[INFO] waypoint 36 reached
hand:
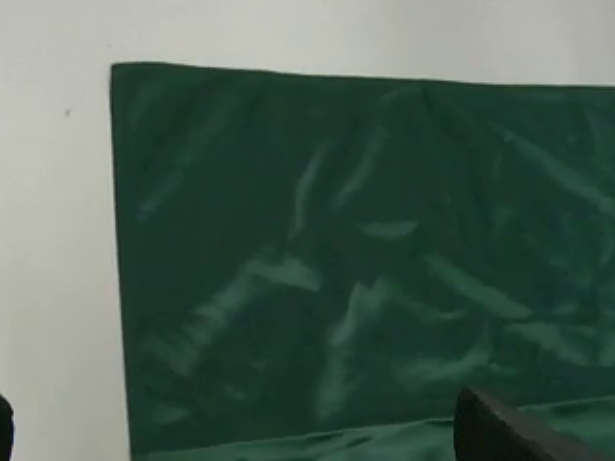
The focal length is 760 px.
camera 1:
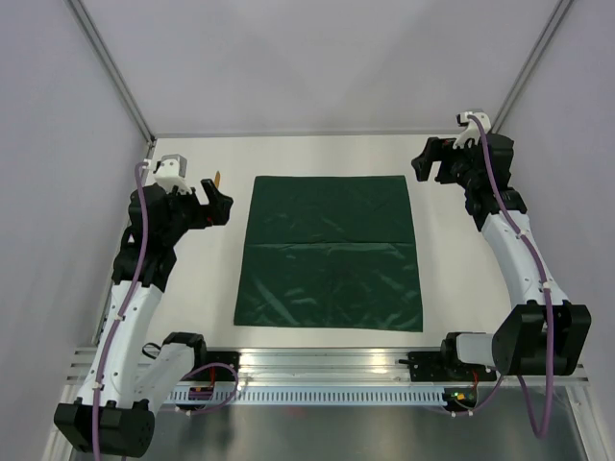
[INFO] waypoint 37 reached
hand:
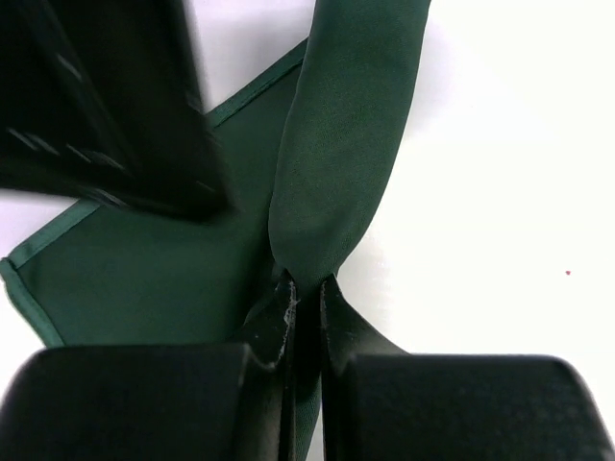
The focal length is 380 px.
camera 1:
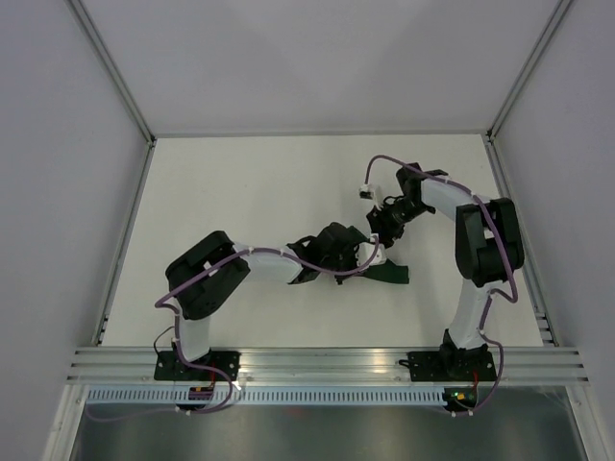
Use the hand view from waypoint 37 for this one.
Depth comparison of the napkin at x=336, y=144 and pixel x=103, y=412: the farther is the napkin at x=336, y=144.
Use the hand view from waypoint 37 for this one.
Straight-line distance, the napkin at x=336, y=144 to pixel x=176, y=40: 7.3 centimetres.
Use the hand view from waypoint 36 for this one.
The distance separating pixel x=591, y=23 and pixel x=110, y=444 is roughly 51.0 centimetres.
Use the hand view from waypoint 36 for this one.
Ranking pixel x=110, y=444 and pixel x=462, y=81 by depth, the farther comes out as pixel x=462, y=81.
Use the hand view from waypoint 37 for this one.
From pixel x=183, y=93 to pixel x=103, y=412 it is 7.9 centimetres.
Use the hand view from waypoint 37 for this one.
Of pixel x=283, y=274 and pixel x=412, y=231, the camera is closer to pixel x=283, y=274.
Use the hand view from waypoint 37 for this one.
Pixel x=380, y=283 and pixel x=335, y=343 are 8.2 centimetres apart.
